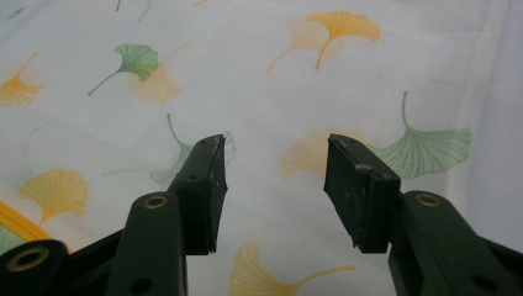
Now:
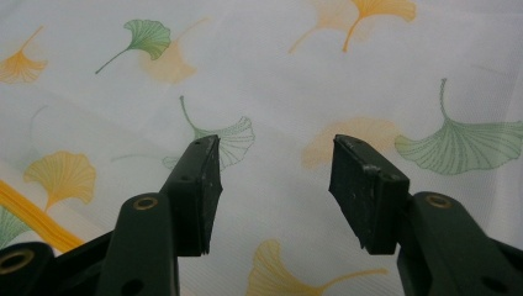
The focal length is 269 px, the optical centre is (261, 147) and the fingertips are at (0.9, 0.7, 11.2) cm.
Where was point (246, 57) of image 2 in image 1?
[227, 76]
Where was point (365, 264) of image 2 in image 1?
[335, 262]
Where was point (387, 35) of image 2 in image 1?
[355, 53]
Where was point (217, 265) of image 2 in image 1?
[201, 269]
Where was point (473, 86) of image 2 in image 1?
[430, 98]
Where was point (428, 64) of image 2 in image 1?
[392, 79]
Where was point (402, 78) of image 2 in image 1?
[369, 92]
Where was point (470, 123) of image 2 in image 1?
[427, 131]
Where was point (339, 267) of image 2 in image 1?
[312, 266]
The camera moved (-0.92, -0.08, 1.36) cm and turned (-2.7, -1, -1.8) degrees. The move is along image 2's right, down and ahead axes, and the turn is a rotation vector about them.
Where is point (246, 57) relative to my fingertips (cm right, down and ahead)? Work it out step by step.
Match in image 1: (227, 76)
Lens distortion: small
Corrected for the turn = (227, 76) rotated by (2.7, 1, 1.8) degrees = (234, 61)
Parallax in x = 234 - 246 = -12 px
Pixels from centre = 234 - 261 = -27 px
Depth = (focal length * move right - pixels from centre * move ahead) / parallax = (269 * (-0.92) - (-27) * 1.36) / (-12) = (-247.48 - (-36.72)) / (-12) = -210.76 / (-12) = 17.6 cm
Right of the camera = (x - centre x) * depth / focal length = (246 - 261) * 17.6 / 269 = -1.0 cm
Down from the camera = (y - centre y) * depth / focal length = (57 - 147) * 17.6 / 269 = -5.9 cm
Offset = (right, down, depth) - fingertips = (-1.0, -5.9, 17.6) - (0.9, 0.7, 11.2) = (-1.9, -6.6, 6.4) cm
Between the fingers? no
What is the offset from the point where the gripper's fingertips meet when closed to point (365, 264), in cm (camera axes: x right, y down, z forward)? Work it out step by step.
Match in image 1: (335, 262)
Lens distortion: small
Corrected for the turn = (335, 262) rotated by (2.7, 1, 1.8) degrees = (335, 250)
Parallax in x = 335 - 365 = -30 px
Pixels from centre = 335 - 261 = 74 px
Depth = (focal length * move right - pixels from centre * move ahead) / parallax = (269 * (-0.92) - 74 * 1.36) / (-30) = (-247.48 - 100.64) / (-30) = -348.12 / (-30) = 11.6 cm
Right of the camera = (x - centre x) * depth / focal length = (365 - 261) * 11.6 / 269 = 4.5 cm
Down from the camera = (y - centre y) * depth / focal length = (264 - 147) * 11.6 / 269 = 5.0 cm
Offset = (right, down, depth) - fingertips = (4.5, 5.0, 11.6) - (0.9, 0.7, 11.2) = (3.6, 4.3, 0.4) cm
Between the fingers? no
